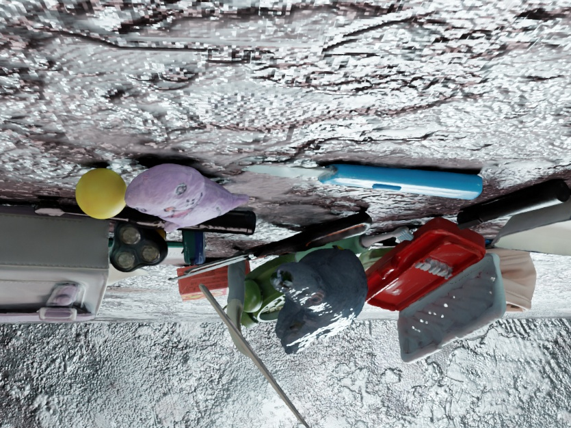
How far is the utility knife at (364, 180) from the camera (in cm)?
50.9
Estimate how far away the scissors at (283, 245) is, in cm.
68.6
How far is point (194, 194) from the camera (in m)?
0.491
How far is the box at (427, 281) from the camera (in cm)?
75.5
